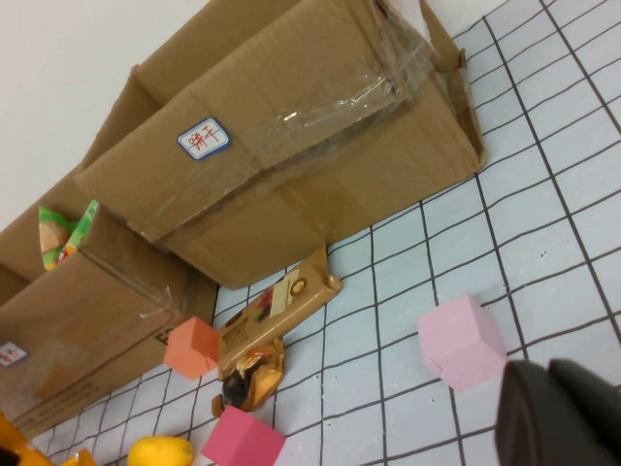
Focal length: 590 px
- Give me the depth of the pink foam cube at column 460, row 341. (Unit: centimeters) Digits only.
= 33.0
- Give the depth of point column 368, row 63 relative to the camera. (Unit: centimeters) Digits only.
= 37.5
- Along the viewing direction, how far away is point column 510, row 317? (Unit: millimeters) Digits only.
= 362
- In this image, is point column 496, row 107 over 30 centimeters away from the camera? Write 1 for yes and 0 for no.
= 1
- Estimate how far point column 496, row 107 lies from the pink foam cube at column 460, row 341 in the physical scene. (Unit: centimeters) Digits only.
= 24.0
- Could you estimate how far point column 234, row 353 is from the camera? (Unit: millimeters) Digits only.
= 491
